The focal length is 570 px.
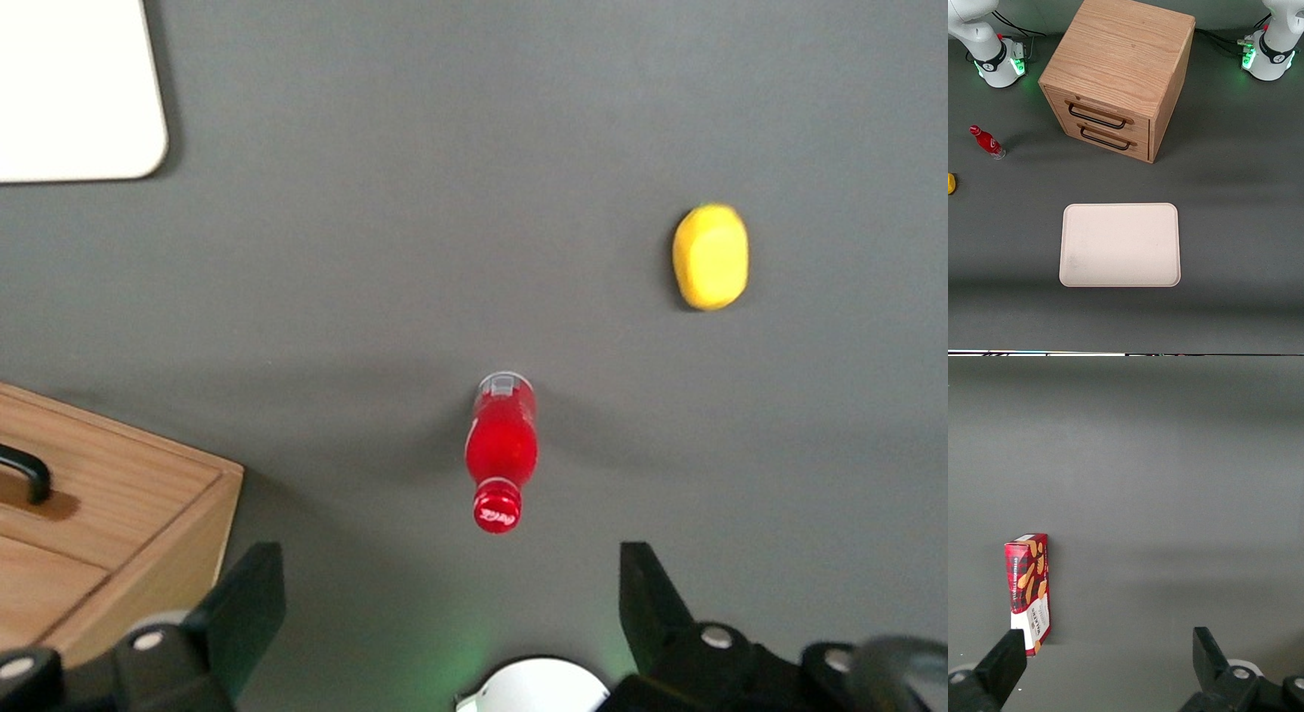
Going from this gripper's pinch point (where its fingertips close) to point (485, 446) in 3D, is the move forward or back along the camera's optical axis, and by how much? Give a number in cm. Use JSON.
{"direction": "forward", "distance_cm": 22.1}

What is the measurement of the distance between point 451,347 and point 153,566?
0.28 metres

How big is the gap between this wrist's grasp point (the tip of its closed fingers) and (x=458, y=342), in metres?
0.35

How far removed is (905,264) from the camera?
0.46 m

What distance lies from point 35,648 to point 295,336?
397mm

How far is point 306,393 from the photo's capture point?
1.700 feet

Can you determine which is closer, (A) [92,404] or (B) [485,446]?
(B) [485,446]

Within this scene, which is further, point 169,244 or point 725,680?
point 169,244

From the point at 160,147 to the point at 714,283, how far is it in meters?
0.45

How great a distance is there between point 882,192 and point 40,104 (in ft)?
2.22

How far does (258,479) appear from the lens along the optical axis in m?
0.55

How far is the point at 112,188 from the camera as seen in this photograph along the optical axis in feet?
1.55

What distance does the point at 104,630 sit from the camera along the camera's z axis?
36.1 cm

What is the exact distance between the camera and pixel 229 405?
20.69 inches

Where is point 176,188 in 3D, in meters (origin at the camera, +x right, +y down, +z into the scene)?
(-0.253, -0.140, 0.471)

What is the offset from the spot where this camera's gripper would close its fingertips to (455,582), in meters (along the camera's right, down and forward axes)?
(-0.016, 0.173, 0.415)

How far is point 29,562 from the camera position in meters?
0.37

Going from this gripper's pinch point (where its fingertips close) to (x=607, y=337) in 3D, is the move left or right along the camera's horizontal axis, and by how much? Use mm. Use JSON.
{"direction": "right", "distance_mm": 119}

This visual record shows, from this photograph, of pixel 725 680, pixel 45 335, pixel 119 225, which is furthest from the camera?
pixel 45 335

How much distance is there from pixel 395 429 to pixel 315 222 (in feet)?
0.64

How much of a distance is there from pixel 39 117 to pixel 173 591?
1.312 feet

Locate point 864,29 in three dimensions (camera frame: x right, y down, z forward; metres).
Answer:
(0.281, -0.239, 0.415)

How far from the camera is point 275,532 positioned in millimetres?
563

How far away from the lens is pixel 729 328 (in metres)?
0.48

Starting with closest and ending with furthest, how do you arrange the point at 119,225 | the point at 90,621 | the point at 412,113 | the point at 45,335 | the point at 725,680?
the point at 725,680 → the point at 90,621 → the point at 412,113 → the point at 119,225 → the point at 45,335

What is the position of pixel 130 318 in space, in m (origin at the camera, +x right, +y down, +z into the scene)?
(-0.313, -0.034, 0.506)
